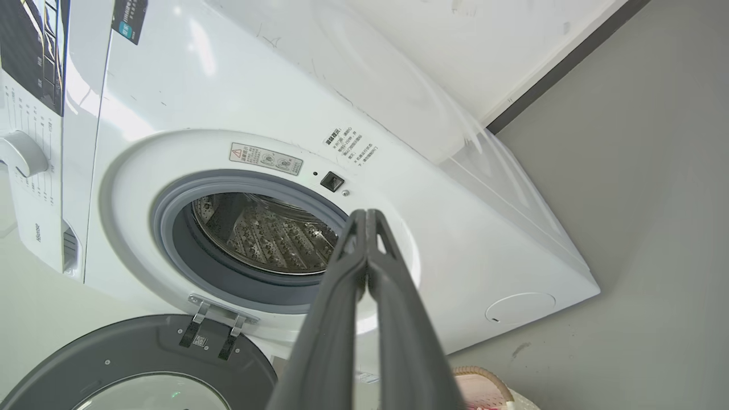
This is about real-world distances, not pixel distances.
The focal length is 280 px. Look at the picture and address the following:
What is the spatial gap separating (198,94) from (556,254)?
48.1 cm

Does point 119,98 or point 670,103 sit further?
point 670,103

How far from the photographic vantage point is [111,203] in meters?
0.38

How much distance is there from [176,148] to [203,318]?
1.198 ft

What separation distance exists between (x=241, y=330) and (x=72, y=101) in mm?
474

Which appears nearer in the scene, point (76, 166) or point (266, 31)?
point (266, 31)

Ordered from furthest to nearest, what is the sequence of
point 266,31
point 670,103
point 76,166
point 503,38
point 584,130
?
point 503,38, point 584,130, point 670,103, point 76,166, point 266,31

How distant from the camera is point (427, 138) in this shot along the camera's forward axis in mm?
341

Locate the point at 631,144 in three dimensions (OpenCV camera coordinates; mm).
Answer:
(528, -109, 531)

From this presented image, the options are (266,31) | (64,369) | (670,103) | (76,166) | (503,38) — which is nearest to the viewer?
(266,31)

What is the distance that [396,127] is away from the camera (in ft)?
0.97

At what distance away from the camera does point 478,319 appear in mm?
499

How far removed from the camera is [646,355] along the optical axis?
37.4cm

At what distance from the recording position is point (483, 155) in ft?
1.66

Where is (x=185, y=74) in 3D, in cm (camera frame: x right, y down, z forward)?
(-15.9, -11.3, 24.8)

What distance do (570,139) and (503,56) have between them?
0.28 metres

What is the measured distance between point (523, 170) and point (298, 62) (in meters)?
0.68

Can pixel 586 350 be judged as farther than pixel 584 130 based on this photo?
No

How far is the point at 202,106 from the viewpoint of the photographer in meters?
0.27

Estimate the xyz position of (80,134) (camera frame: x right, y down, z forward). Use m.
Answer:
(-0.310, -0.073, 0.298)

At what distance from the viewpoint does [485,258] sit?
1.275ft

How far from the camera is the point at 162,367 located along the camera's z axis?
0.48 m

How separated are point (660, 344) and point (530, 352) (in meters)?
0.19
